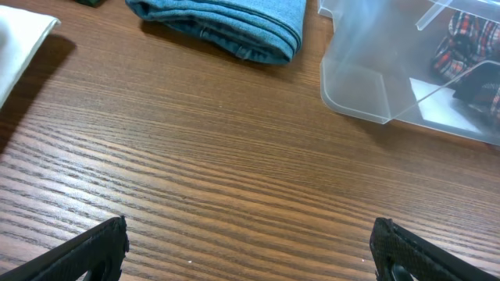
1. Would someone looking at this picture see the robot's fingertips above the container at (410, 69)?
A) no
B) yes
A)
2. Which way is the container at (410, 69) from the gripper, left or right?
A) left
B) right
B)
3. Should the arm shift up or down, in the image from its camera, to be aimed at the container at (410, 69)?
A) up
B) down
A)
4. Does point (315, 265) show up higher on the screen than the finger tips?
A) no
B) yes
A)
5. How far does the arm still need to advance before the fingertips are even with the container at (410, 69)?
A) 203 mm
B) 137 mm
B)
